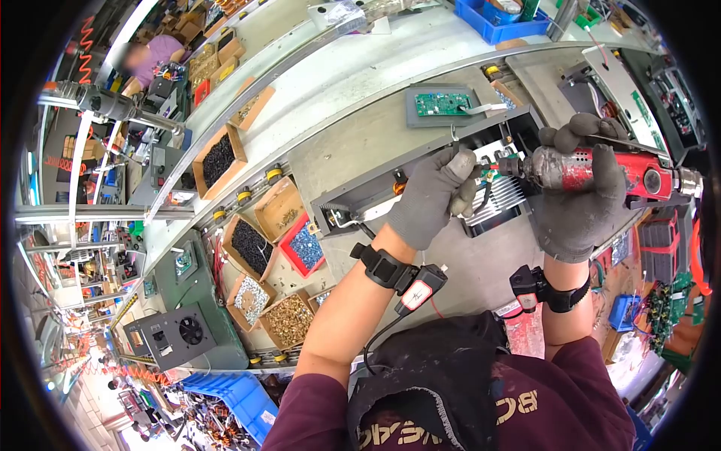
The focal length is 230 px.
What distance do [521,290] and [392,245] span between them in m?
0.17

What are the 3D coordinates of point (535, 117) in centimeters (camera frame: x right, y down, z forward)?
(28.8, -19.3, 28.0)

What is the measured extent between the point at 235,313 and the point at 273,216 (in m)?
0.43

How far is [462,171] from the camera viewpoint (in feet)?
0.71

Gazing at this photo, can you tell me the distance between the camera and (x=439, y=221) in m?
0.26

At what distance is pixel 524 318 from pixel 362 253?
1.716 feet

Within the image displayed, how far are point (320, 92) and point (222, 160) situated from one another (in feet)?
1.34

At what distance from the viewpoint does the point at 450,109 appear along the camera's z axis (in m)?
0.47

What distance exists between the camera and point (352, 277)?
271 millimetres

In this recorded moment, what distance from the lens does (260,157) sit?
0.65 m

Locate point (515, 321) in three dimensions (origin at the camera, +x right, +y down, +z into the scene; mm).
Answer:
(396, 243, 486)

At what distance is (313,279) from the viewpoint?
709 millimetres

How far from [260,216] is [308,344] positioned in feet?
1.88

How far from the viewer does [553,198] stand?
0.526 ft

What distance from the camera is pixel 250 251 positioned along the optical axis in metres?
0.74

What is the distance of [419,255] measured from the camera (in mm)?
526

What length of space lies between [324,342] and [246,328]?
2.310ft

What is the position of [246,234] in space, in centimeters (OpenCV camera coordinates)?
(-43.1, 1.5, 74.5)
